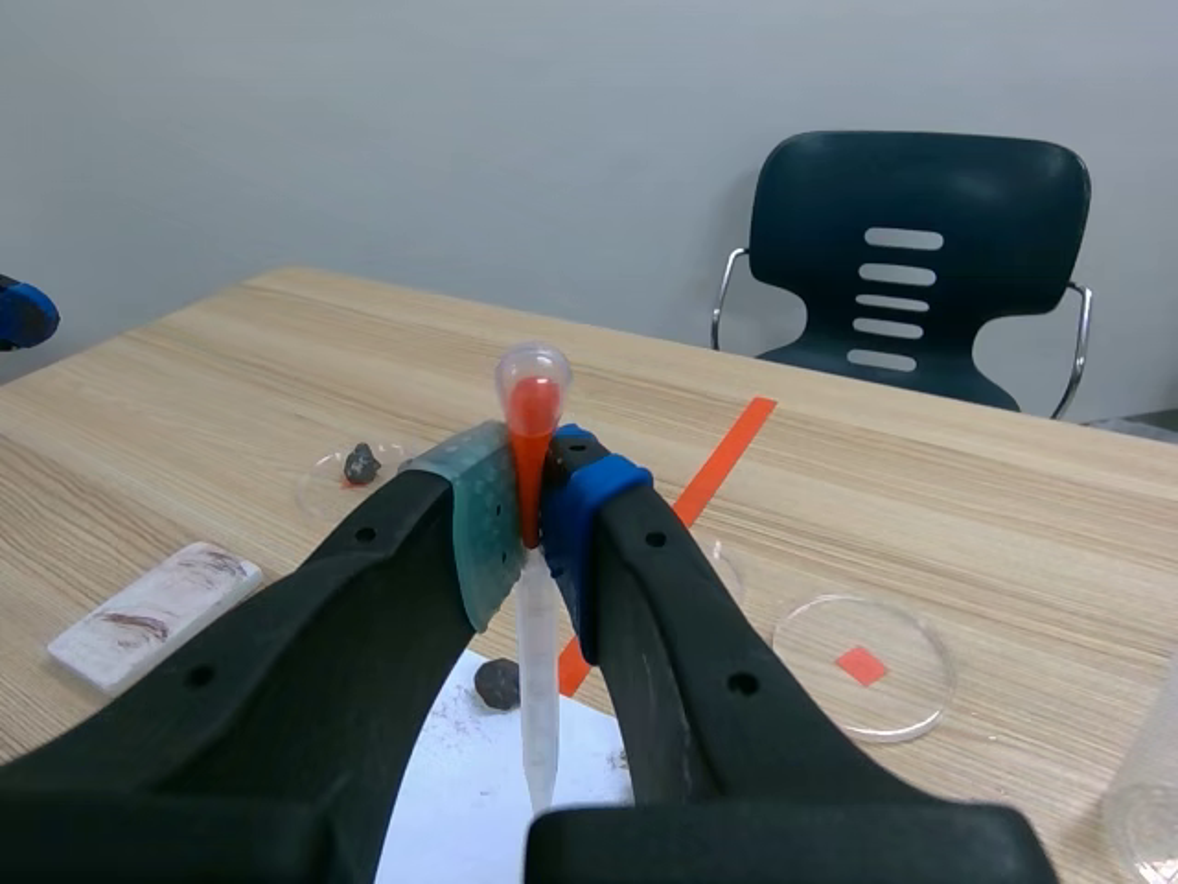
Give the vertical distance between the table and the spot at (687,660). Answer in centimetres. 26.6 cm
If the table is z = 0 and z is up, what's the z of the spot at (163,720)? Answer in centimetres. 27.5 cm
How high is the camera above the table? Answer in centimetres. 32.0 cm
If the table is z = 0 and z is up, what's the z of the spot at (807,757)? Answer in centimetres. 26.9 cm
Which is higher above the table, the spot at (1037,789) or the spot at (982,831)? the spot at (982,831)
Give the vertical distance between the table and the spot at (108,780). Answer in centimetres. 27.7 cm
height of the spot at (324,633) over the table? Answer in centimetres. 26.9 cm
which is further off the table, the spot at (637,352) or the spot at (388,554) the spot at (388,554)
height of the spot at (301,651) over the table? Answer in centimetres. 27.0 cm
